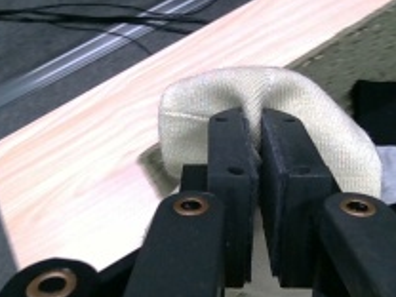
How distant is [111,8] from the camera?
1386 mm

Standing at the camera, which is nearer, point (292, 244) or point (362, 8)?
point (292, 244)

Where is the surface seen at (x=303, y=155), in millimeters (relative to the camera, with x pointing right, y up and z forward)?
(24, -1, 90)

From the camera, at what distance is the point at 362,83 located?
1.371 ft

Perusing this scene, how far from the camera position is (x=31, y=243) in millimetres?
446

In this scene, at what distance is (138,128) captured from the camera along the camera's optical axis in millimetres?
474

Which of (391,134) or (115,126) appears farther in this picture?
(115,126)

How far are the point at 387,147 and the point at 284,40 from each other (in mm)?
174

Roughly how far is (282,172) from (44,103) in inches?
51.71

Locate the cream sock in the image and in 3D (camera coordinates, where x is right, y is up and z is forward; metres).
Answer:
(269, 101), at (0.023, 0.015, 0.129)

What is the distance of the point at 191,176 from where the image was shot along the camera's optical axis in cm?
9.8

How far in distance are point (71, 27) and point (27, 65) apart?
7.42 inches

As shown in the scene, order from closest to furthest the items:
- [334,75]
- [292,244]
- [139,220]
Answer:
[292,244], [334,75], [139,220]

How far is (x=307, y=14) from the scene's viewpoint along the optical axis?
1.609 ft

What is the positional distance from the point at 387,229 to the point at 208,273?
32 mm

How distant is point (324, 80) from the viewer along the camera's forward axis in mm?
378

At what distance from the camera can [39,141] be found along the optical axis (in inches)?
19.38

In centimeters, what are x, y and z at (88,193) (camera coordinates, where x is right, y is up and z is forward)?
(-11.7, -4.8, 45.5)
